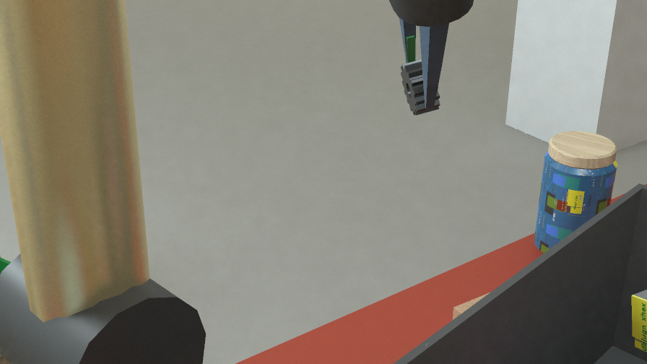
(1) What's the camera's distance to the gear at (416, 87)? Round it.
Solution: 0.67 meters
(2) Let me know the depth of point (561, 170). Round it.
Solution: 0.87 meters
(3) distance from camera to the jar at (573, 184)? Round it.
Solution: 0.86 meters
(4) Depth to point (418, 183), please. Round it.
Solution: 2.64 meters
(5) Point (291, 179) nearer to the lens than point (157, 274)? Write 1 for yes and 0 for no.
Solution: 0
